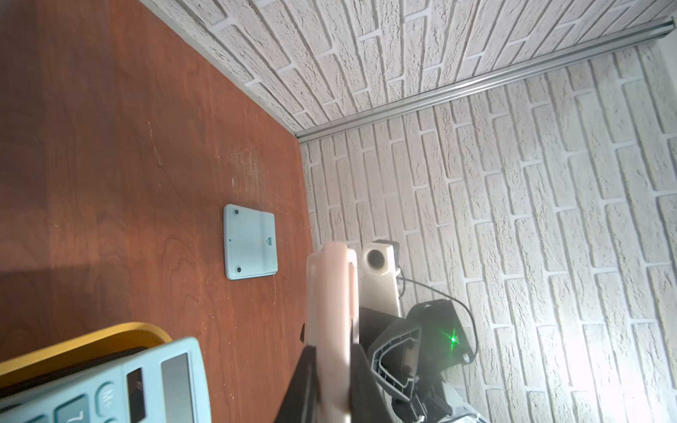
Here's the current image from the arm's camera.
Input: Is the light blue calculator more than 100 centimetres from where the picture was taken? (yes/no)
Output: no
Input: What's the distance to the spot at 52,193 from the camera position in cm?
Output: 20.5
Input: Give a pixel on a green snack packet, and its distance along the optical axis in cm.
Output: can't see any green snack packet
